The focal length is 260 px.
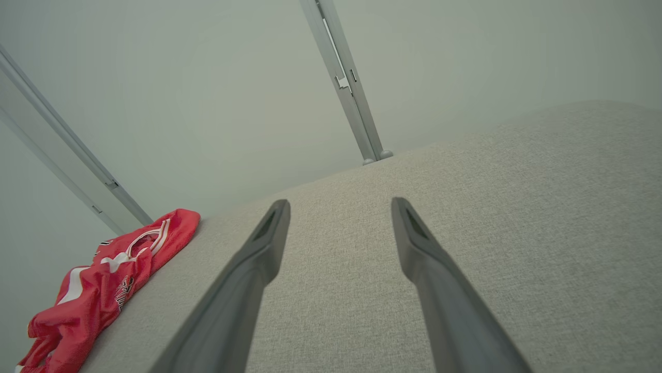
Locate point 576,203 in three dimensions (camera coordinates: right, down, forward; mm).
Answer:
(227, 17, 227)

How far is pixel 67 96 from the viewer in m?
0.79

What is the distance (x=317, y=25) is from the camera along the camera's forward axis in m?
0.61

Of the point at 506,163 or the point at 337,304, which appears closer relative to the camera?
the point at 337,304

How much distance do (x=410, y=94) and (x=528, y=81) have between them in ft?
0.95

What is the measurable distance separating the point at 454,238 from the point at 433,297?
0.675 ft

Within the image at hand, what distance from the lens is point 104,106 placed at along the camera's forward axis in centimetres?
79.3

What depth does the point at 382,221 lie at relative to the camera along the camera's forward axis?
0.31 m

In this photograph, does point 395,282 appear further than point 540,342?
Yes

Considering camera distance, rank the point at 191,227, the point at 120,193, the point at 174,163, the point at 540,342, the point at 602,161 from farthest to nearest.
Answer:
the point at 120,193 → the point at 174,163 → the point at 191,227 → the point at 602,161 → the point at 540,342

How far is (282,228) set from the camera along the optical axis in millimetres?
93

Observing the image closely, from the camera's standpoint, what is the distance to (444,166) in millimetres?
362

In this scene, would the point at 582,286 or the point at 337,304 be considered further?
the point at 337,304

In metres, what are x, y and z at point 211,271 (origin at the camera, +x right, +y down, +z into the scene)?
(-0.177, 0.127, 0.372)

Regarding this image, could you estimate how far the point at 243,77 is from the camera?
697 millimetres

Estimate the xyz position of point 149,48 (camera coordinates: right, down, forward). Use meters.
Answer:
(-0.506, -0.379, 0.685)

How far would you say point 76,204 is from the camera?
827 mm

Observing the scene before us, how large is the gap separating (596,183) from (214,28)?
799 mm

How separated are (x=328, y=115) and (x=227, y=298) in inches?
27.56

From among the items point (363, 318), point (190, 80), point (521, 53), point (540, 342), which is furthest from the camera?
point (190, 80)

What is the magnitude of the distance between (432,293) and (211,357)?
5.6 cm

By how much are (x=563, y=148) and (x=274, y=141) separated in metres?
0.67

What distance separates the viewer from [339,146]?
77.0 centimetres
